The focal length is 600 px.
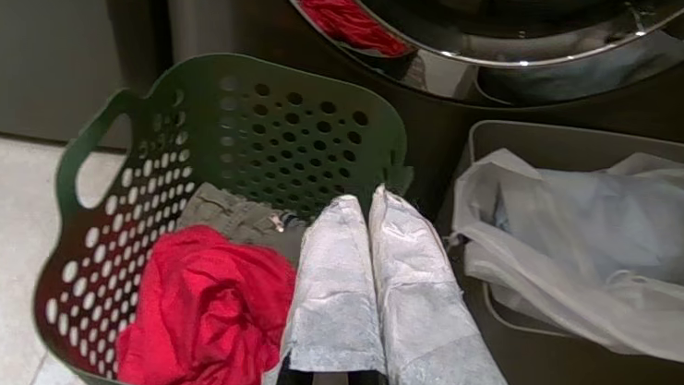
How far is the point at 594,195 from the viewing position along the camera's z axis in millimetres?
593

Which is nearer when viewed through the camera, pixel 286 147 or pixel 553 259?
pixel 553 259

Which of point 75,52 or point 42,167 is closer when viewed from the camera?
point 75,52

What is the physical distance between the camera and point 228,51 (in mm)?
708

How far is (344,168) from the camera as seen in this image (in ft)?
2.442

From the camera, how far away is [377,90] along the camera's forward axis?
70.1 centimetres

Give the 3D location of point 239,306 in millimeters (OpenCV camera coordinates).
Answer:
(-110, 121, 621)

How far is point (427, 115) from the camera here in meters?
0.719

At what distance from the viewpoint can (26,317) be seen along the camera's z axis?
75.2 cm

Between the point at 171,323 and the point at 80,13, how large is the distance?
1.297 ft

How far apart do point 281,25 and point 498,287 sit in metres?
0.364

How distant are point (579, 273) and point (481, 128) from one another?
198 millimetres

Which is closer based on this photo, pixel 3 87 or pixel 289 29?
pixel 289 29

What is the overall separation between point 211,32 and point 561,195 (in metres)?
0.423

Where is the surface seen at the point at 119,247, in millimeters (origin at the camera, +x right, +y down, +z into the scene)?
(-232, 57, 607)

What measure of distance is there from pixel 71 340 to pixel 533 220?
1.473 ft

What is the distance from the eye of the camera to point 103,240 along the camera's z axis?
568mm

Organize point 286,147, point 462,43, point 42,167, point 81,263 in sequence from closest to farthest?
point 81,263 < point 462,43 < point 286,147 < point 42,167

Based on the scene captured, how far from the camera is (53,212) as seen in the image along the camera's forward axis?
85.4cm

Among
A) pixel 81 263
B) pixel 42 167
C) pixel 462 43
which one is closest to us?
pixel 81 263

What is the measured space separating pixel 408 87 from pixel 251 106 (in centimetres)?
18.4

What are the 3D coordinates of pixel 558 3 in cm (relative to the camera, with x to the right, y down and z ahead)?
(21.8, -19.2, 62.9)

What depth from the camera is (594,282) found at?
0.551 metres
